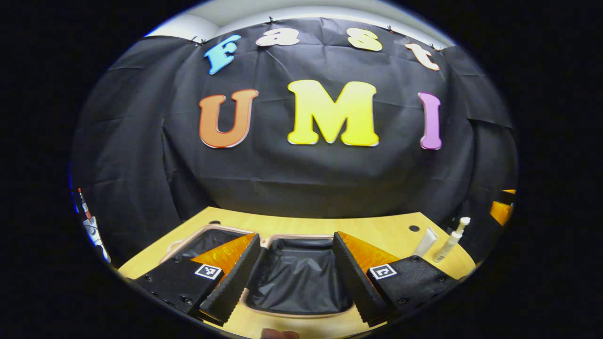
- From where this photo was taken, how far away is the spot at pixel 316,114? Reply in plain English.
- 52 centimetres, roughly.
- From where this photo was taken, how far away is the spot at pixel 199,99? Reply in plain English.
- Close to 58 centimetres.
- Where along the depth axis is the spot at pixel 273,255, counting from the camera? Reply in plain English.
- It's about 35 centimetres away.
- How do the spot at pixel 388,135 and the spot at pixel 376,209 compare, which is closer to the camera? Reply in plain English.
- Pretty sure it's the spot at pixel 388,135.
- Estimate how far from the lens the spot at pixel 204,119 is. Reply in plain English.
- Looks like 59 centimetres.
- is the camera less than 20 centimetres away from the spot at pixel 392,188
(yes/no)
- No.
